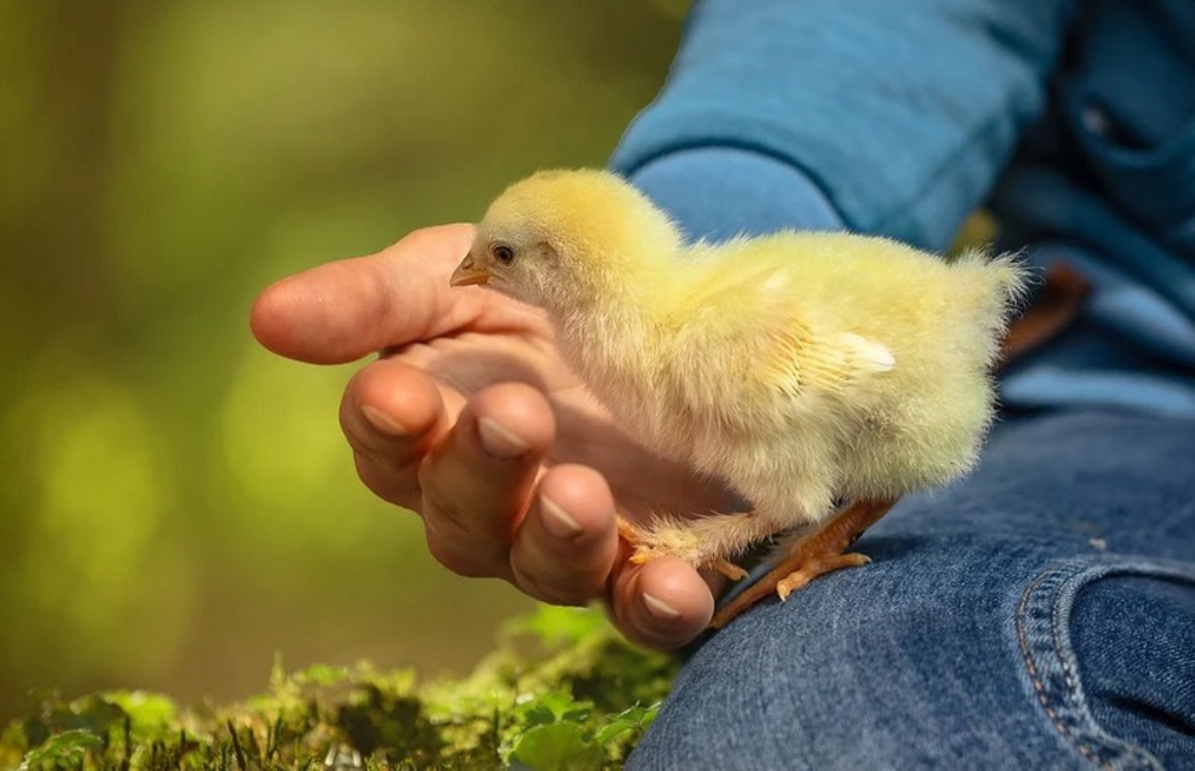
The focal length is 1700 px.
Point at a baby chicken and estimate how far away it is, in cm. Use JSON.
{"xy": [759, 357], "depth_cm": 36.2}
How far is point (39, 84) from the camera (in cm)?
51.6
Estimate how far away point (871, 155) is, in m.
0.51
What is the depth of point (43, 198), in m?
0.52
